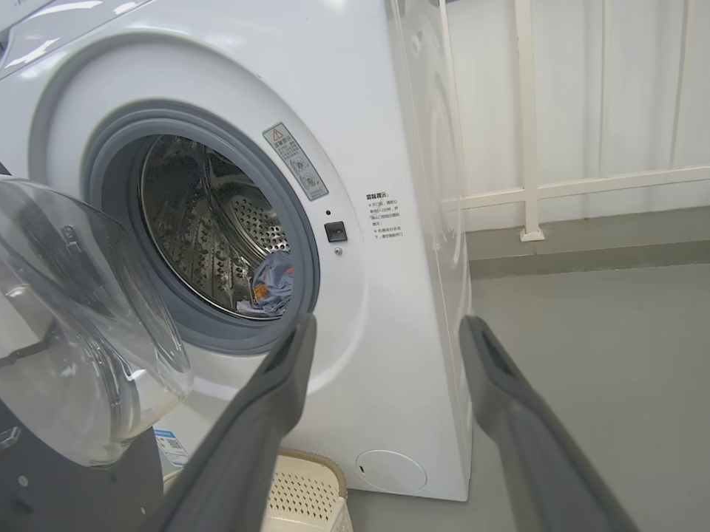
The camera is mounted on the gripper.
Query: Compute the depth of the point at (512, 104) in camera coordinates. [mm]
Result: 931mm
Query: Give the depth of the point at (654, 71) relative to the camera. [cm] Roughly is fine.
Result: 80cm
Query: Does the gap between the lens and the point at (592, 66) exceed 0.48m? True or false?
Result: true
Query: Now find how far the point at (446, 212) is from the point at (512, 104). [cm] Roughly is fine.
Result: 67cm
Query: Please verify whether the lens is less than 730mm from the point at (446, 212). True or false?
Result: true
